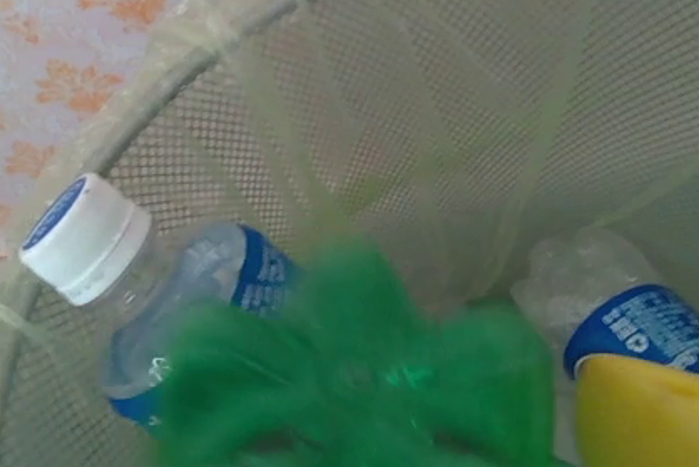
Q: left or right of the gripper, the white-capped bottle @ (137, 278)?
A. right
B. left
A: B
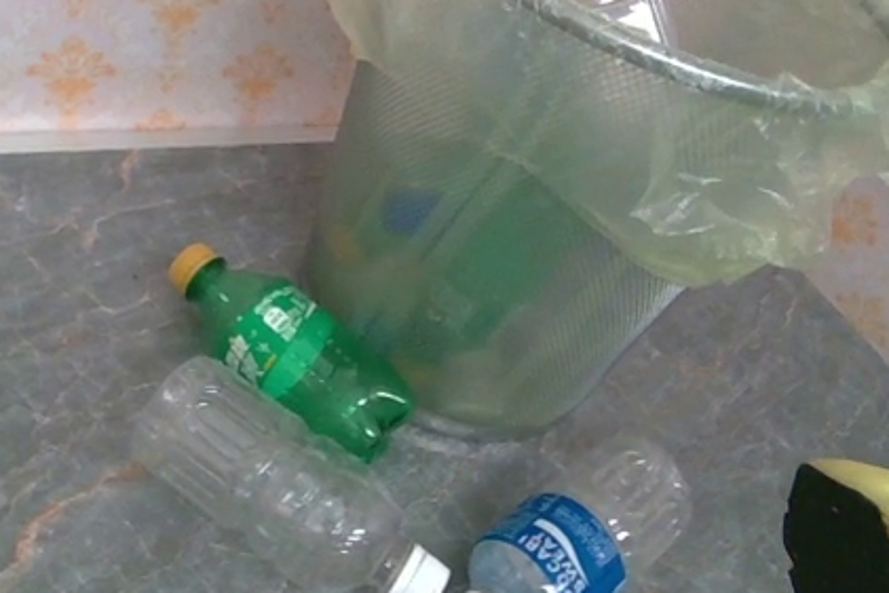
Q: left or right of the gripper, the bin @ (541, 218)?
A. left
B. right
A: B
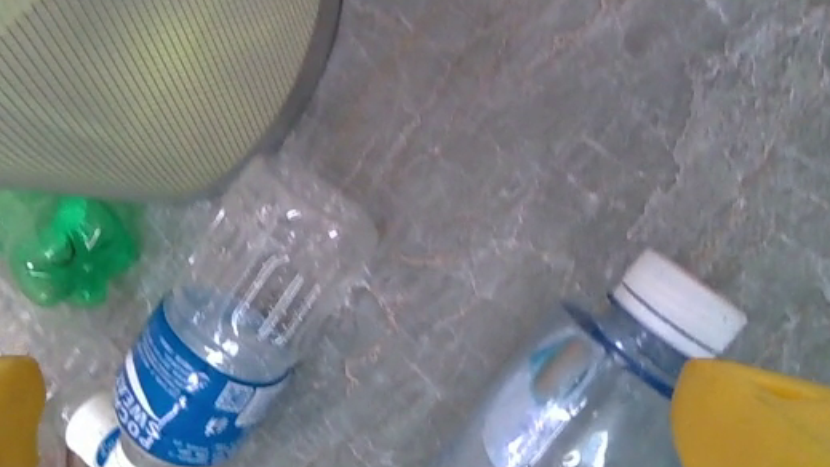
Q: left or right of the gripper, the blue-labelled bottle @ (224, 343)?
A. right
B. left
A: B
